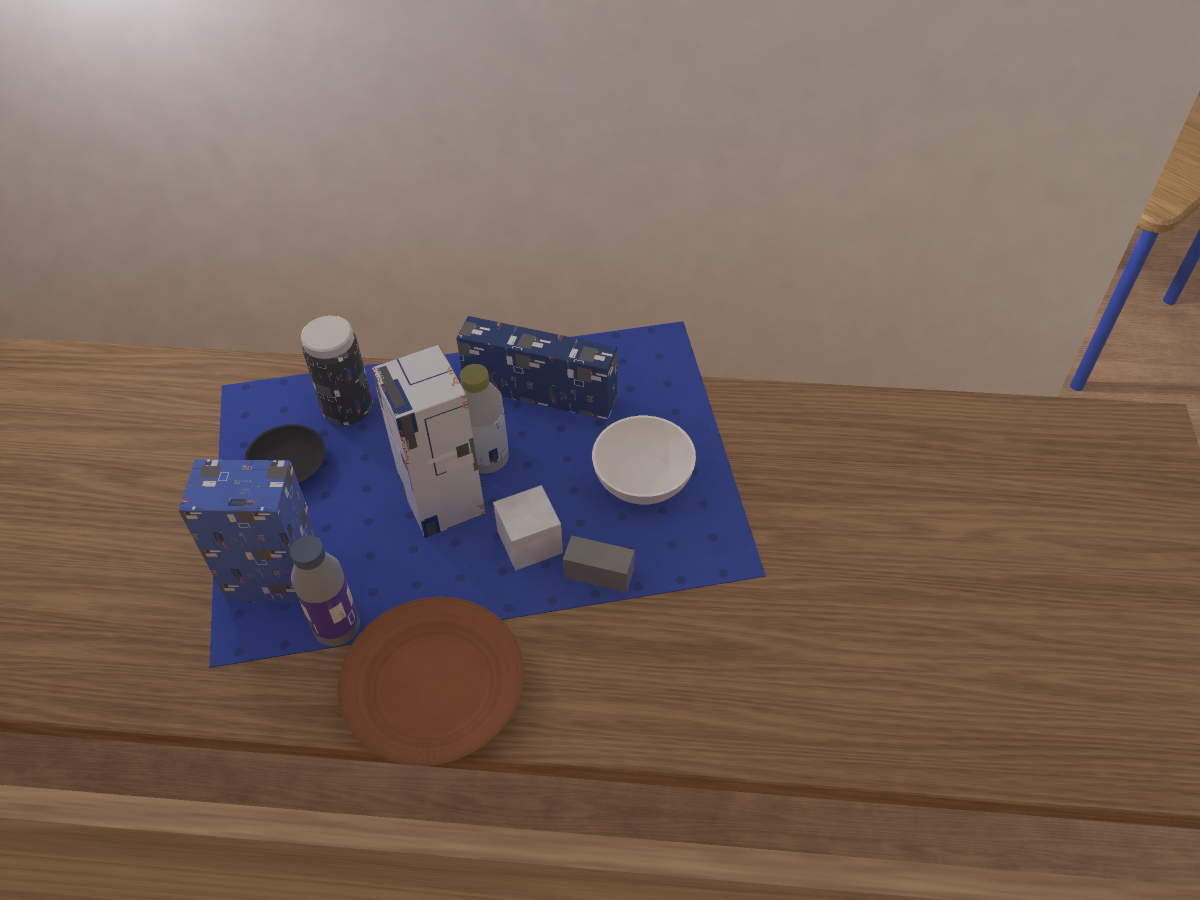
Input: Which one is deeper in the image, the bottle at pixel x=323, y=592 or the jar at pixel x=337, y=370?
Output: the jar
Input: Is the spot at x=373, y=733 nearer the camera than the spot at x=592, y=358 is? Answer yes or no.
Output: yes
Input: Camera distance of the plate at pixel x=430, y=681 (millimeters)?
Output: approx. 1100 millimetres
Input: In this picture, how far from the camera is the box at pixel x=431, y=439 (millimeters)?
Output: approx. 1099 millimetres
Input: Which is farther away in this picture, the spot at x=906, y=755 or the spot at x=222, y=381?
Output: the spot at x=222, y=381
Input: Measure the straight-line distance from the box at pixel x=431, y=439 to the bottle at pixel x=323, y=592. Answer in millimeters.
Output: approx. 180 millimetres
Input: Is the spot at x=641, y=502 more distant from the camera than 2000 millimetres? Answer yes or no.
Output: no
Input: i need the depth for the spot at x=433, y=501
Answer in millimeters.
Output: approx. 1172 millimetres
